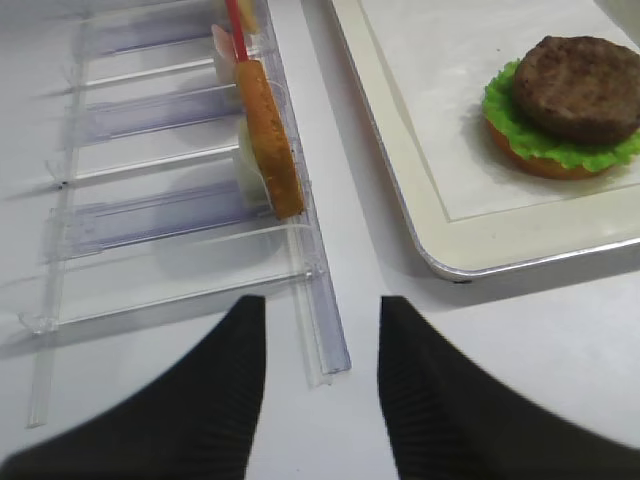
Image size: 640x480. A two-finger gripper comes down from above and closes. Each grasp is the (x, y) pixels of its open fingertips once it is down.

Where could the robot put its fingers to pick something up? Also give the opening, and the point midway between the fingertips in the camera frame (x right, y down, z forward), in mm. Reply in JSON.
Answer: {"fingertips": [[232, 142], [298, 123]], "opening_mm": 41, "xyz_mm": [-33, -50, 291]}

